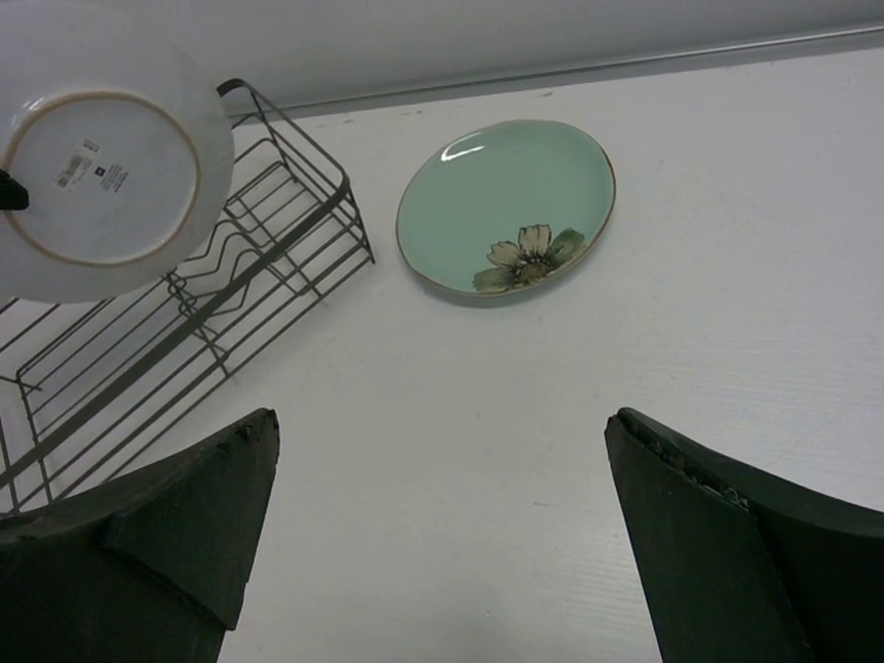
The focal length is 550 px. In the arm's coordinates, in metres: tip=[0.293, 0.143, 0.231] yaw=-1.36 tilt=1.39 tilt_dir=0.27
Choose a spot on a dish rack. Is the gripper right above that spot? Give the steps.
Dish rack: at (268, 258)
Going straight down, the gripper lands at: (565, 556)
Error right in the picture ≈ -0.195 m
Error up in the picture ≈ 0.219 m
Picture right, in the arm's axes = (cos(yaw), sin(yaw)) = (cos(-1.36), sin(-1.36)) = (0.209, -0.978)
Picture up, in the arm's axes = (-sin(yaw), cos(yaw)) = (0.978, 0.209)
Move = error right · picture right + error up · picture up = -0.195 · (0.209, -0.978) + 0.219 · (0.978, 0.209) = (0.173, 0.236) m
Target = tip + move = (0.293, 0.143) + (0.173, 0.236) = (0.466, 0.379) m
Length of the move = √(0.173² + 0.236²) = 0.293 m
Lined up (within 0.02 m)? 0.293 ≥ 0.02, so no
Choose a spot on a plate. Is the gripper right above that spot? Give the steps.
Plate: at (511, 203)
Going straight down, the gripper lands at: (565, 556)
Error right in the picture ≈ -0.012 m
Error up in the picture ≈ 0.299 m
Picture right, in the arm's axes = (cos(yaw), sin(yaw)) = (cos(-1.36), sin(-1.36)) = (0.209, -0.978)
Picture up, in the arm's axes = (-sin(yaw), cos(yaw)) = (0.978, 0.209)
Move = error right · picture right + error up · picture up = -0.012 · (0.209, -0.978) + 0.299 · (0.978, 0.209) = (0.290, 0.074) m
Target = tip + move = (0.293, 0.143) + (0.290, 0.074) = (0.583, 0.217) m
Length of the move = √(0.290² + 0.074²) = 0.299 m
Lined up (within 0.02 m)? 0.299 ≥ 0.02, so no
